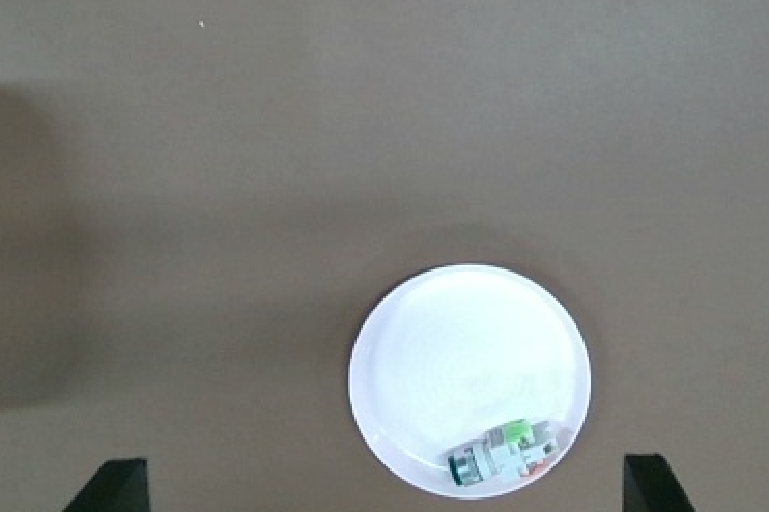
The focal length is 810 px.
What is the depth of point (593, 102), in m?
0.606
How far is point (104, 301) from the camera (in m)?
0.627
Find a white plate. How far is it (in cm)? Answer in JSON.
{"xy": [446, 363], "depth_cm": 61.9}
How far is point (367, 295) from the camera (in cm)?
62.3
